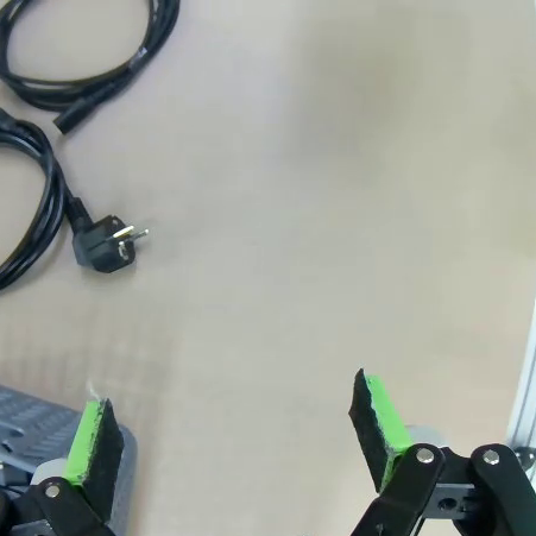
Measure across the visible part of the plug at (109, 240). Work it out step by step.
Physical size ≈ 3.9 cm
Edge pixels: (109, 216), (109, 272)
Size in pixels = 272 - 216 = 56 px
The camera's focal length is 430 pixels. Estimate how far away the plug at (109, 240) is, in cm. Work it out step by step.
Depth = focal length · physical size / size in pixels = 430 · 3.9 / 56 = 29.9 cm
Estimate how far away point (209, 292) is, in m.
0.314
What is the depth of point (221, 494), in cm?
31.4
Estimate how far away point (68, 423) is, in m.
0.276
